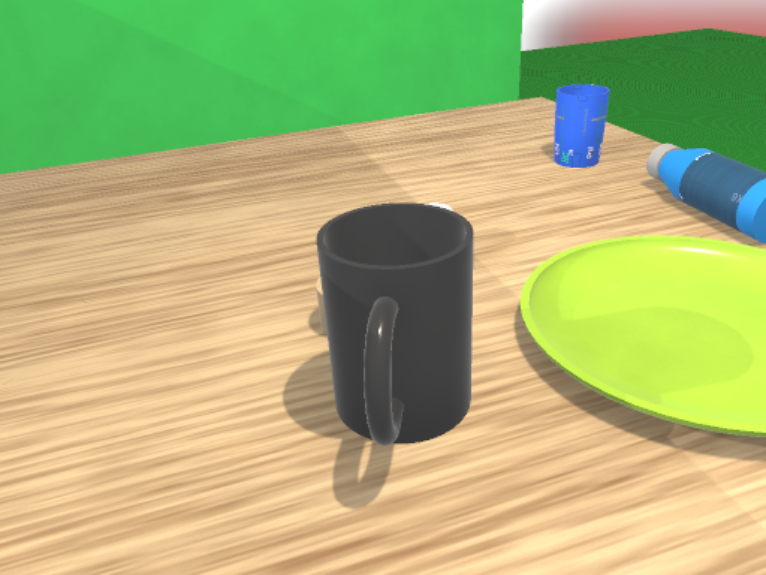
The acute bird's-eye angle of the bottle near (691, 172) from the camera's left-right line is 74°.
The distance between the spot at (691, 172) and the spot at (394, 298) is 33.2 cm.
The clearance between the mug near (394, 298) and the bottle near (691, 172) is 24.4 cm.
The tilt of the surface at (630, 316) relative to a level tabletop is 0°.
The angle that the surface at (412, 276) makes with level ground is 89°.
